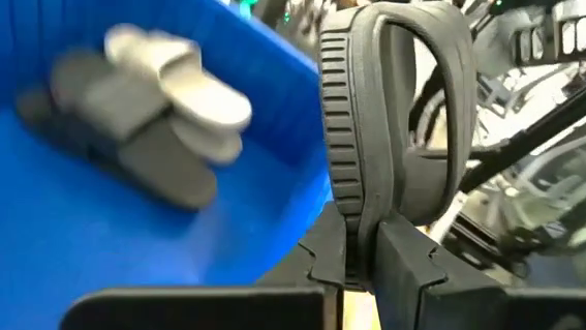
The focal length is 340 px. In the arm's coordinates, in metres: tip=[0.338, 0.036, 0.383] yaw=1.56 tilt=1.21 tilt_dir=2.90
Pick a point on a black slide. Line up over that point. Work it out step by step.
Black slide: at (99, 118)
Where the gripper would land: (363, 220)
Error right in the picture ≈ -0.173 m
Error up in the picture ≈ 0.249 m
Picture right, in the arm's axes = (cos(yaw), sin(yaw)) = (cos(1.56), sin(1.56)) = (0.011, 1.000)
Picture up, in the arm's axes = (-sin(yaw), cos(yaw)) = (-1.000, 0.011)
Move = error right × picture right + error up × picture up = -0.173 × (0.011, 1.000) + 0.249 × (-1.000, 0.011) = (-0.251, -0.170) m
New position = tip + move = (0.338, 0.036) + (-0.251, -0.170) = (0.087, -0.134) m
Distance to move = √((-0.251)² + (-0.170)²) = 0.303 m
Lined up already (within 0.02 m)? 0.303 ≥ 0.02, so no
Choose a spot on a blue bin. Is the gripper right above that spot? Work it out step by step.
Blue bin: at (93, 238)
Where the gripper would land: (363, 220)
Error right in the picture ≈ -0.133 m
Error up in the picture ≈ 0.162 m (measured parallel to the ground, though from here the point appears below the landing spot)
Picture right, in the arm's axes = (cos(yaw), sin(yaw)) = (cos(1.56), sin(1.56)) = (0.011, 1.000)
Picture up, in the arm's axes = (-sin(yaw), cos(yaw)) = (-1.000, 0.011)
Move = error right × picture right + error up × picture up = -0.133 × (0.011, 1.000) + 0.162 × (-1.000, 0.011) = (-0.163, -0.131) m
New position = tip + move = (0.338, 0.036) + (-0.163, -0.131) = (0.175, -0.095) m
Distance to move = √((-0.163)² + (-0.131)²) = 0.209 m
Lined up (within 0.02 m)? 0.209 ≥ 0.02, so no
